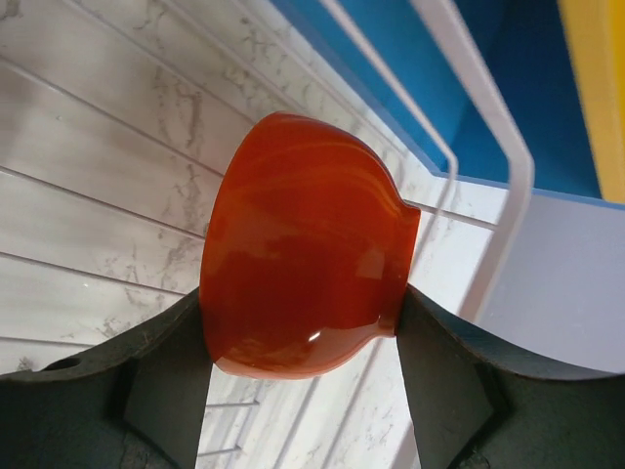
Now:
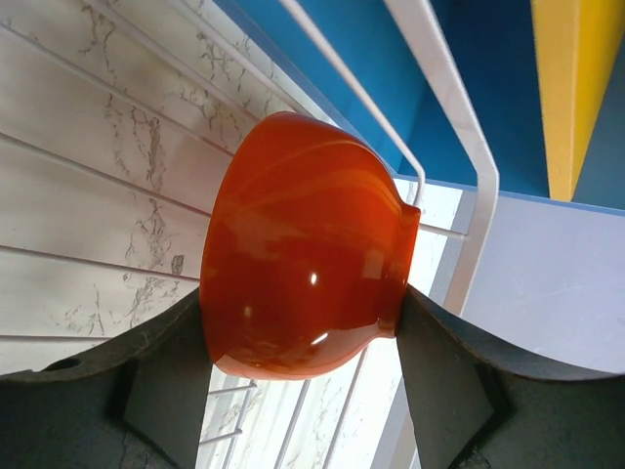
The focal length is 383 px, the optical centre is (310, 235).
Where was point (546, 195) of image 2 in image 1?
[597, 196]
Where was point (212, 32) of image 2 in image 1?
[255, 18]
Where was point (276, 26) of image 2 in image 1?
[317, 15]
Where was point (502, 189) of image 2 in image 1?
[546, 187]
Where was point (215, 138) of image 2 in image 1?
[252, 117]
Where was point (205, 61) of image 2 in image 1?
[247, 44]
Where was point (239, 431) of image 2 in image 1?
[259, 408]
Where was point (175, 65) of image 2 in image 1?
[219, 46]
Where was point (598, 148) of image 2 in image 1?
out of view
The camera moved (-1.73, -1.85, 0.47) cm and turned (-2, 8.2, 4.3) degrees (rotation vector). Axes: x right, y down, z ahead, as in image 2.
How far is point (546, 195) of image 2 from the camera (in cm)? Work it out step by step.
Match in image 1: (597, 196)
Lens distortion: small
Corrected for the turn = (597, 196) rotated by (2, -8.2, -4.3) degrees = (517, 169)
Disparity in x = 517 - 546 = -29 px
Pixels from centre = 517 - 310 = 207 px
Depth = (focal length × move right - pixels from centre × move ahead) / disparity = (383 × (-1.73) - 207 × 0.47) / (-29) = (-662.59 - 97.29) / (-29) = -759.88 / (-29) = 26.2 cm
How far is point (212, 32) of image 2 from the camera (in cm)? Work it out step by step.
Match in image 1: (255, 18)
Lens distortion: small
Corrected for the turn = (255, 18) rotated by (2, -8.2, -4.3) degrees = (178, -1)
Disparity in x = 178 - 212 = -34 px
Pixels from centre = 178 - 310 = -132 px
Depth = (focal length × move right - pixels from centre × move ahead) / disparity = (383 × (-1.73) - (-132) × 0.47) / (-34) = (-662.59 - (-62.04)) / (-34) = -600.55 / (-34) = 17.7 cm
